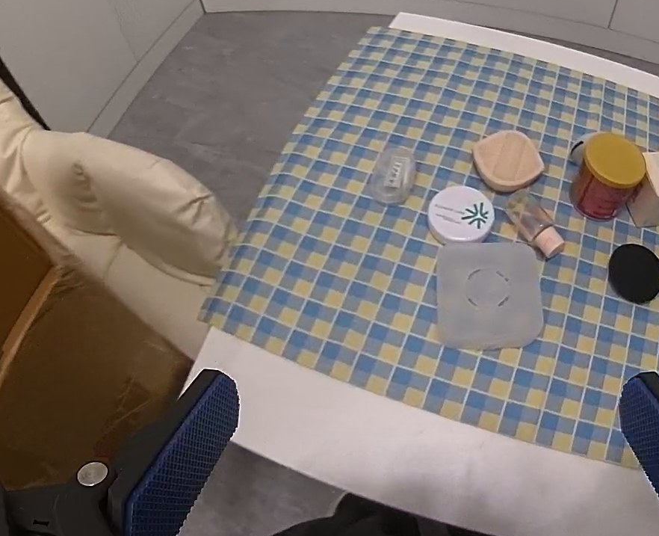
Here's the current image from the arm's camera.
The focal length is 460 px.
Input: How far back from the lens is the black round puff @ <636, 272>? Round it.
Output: Roughly 32 cm
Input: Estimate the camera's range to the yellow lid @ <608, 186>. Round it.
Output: Roughly 32 cm
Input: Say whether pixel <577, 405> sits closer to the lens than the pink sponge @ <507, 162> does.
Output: Yes
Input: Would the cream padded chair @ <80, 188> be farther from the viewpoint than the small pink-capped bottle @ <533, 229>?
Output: Yes
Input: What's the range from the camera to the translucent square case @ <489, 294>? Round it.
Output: Roughly 32 cm
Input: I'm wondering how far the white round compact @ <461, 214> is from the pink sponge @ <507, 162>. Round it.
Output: Roughly 7 cm
